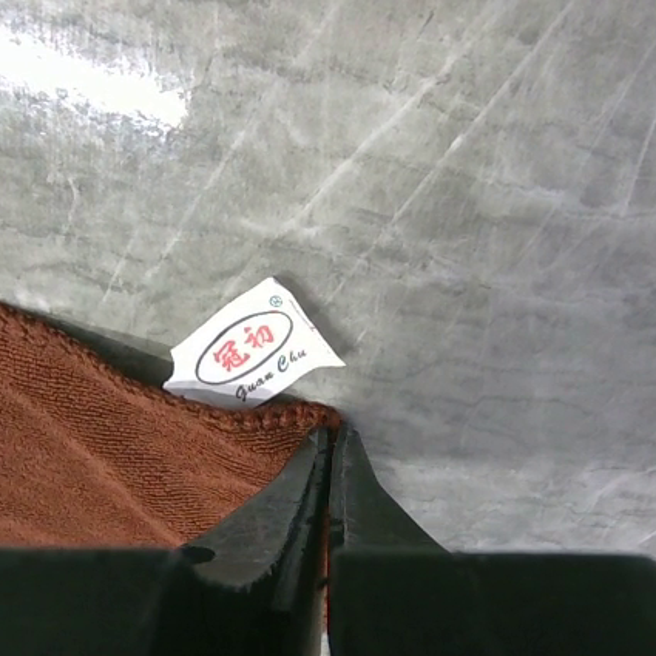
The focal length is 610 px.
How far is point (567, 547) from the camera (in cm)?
17.1
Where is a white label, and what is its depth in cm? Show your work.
Location: (253, 352)
Opposite edges: (212, 316), (270, 398)
Apparent size = √((270 − 212)² + (398 − 316)²) = 100 px
Actual size ≈ 2.4 cm
Depth = focal length × actual size / apparent size = 610 × 2.4 / 100 = 14.6 cm
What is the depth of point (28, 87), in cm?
10.2
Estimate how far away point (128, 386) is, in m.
0.142
